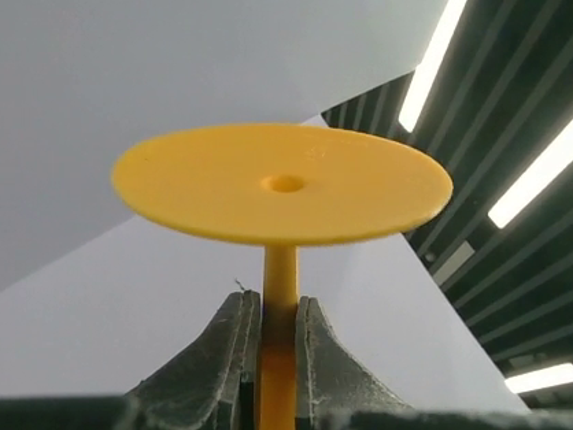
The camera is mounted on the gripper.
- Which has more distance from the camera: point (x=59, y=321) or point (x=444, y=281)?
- point (x=444, y=281)
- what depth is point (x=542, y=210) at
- 8.8 ft
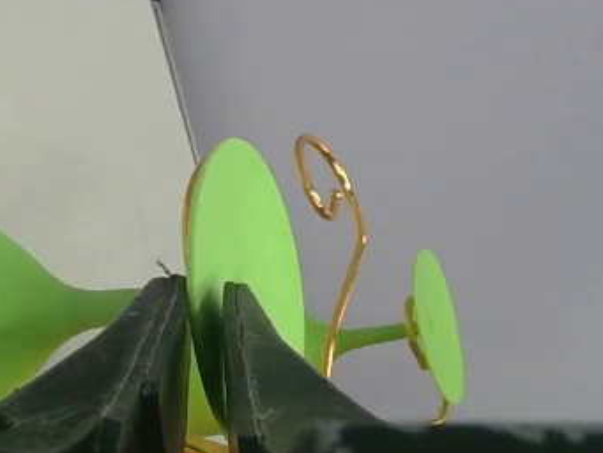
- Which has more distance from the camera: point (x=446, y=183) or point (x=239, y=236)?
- point (x=446, y=183)
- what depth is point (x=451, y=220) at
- 2.8 ft
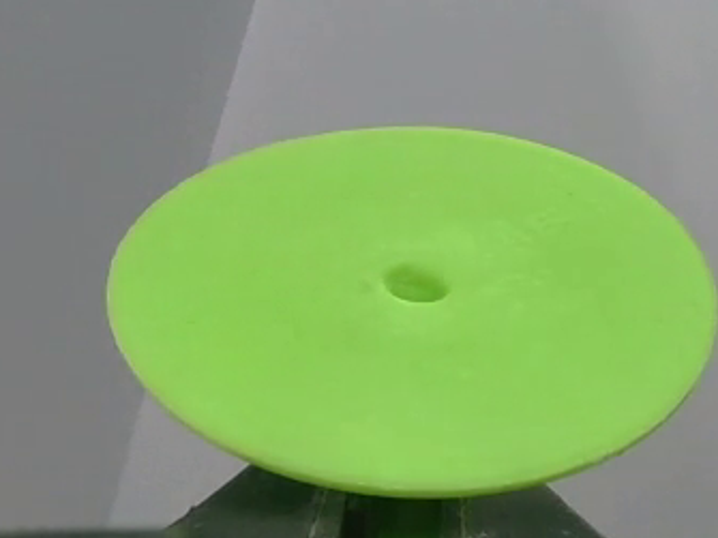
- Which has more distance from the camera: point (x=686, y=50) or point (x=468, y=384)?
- point (x=686, y=50)
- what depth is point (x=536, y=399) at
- 0.3 ft
